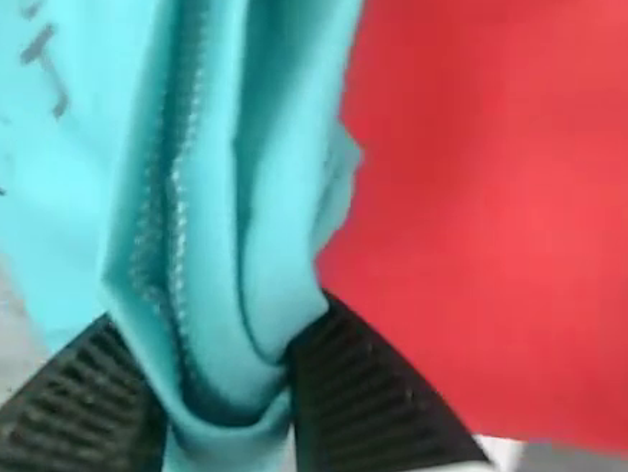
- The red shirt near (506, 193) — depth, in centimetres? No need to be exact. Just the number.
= 19
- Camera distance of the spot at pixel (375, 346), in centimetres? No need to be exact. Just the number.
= 11
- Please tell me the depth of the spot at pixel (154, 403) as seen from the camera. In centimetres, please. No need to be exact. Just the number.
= 10
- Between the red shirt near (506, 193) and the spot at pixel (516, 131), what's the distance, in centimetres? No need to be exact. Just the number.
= 2
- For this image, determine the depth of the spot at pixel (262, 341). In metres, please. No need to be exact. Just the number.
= 0.11
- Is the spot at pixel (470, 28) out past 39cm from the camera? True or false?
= false
